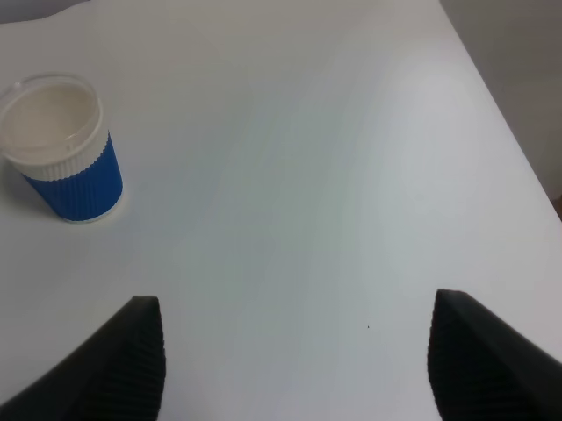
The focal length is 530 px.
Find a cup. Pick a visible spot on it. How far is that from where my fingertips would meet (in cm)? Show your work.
Where the fingertips would meet: at (293, 344), depth ≈ 12.0 cm
Cup: at (71, 162), depth ≈ 38.5 cm
Forward = object depth - fingertip depth = 38.5 - 12.0 = 26.5 cm
Right of the fingertips ≈ -15.4 cm
Down from the fingertips ≈ -6.5 cm
Distance = sqrt(forward^2 + right^2 + down^2) = sqrt(26.5^2 + (-15.4)^2 + (-6.5)^2) = 31.3 cm
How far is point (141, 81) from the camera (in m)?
0.566
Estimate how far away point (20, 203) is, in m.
0.457
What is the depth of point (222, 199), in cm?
46.9
